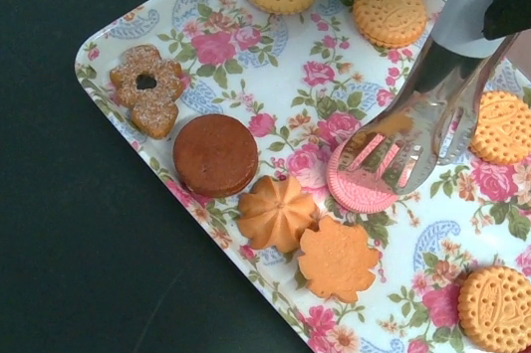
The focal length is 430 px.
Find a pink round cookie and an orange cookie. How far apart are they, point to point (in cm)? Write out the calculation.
Pink round cookie: at (361, 199), depth ≈ 24.1 cm
Orange cookie: at (498, 298), depth ≈ 23.7 cm
Difference across the image ≈ 9.3 cm
Depth difference = 24.1 − 23.7 = 0.4 cm
Straight-line distance = √(difference across the image² + depth difference²) = √(9.3² + 0.4²) = 9.3 cm
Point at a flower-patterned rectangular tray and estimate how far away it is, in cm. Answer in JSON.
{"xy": [284, 72], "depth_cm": 26.1}
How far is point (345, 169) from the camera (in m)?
0.234
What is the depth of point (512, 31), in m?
0.116
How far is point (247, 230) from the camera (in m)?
0.232
